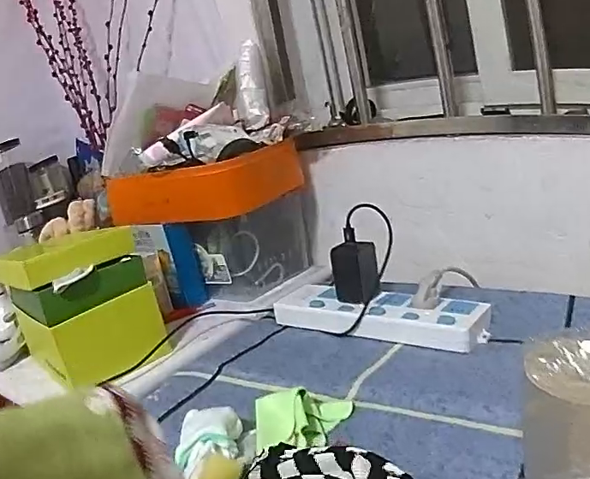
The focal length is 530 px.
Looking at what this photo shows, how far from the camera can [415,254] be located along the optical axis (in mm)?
783

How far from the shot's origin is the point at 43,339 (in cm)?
61.5

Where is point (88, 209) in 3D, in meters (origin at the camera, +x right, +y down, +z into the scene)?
(-0.363, -0.069, 0.890)

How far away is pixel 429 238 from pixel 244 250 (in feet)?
0.894

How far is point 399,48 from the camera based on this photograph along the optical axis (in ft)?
2.741

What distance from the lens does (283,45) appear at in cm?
86.3

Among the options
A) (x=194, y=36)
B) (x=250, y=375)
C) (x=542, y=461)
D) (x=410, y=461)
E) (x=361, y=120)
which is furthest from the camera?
(x=194, y=36)

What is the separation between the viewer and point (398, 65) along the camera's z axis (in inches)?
33.34

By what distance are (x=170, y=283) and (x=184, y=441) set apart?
0.424m

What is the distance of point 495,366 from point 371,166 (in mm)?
414

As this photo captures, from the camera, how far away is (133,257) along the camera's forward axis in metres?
0.652

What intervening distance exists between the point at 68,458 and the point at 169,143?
1.841 ft

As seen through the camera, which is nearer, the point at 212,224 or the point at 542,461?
the point at 542,461

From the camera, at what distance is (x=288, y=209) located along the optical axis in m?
0.848

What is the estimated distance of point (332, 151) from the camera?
831mm

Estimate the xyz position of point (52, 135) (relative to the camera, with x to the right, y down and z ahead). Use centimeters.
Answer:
(-58.7, -28.6, 119.1)

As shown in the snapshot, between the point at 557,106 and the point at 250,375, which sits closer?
the point at 250,375

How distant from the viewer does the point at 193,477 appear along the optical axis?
1.131 ft

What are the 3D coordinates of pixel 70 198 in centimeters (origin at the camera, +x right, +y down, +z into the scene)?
(-52.6, -12.0, 117.4)

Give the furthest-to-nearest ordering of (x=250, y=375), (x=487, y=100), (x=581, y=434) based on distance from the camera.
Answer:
1. (x=487, y=100)
2. (x=250, y=375)
3. (x=581, y=434)

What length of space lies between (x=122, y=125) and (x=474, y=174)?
1.681ft

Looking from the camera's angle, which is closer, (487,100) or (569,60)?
(569,60)

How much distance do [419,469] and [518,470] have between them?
7.2 cm
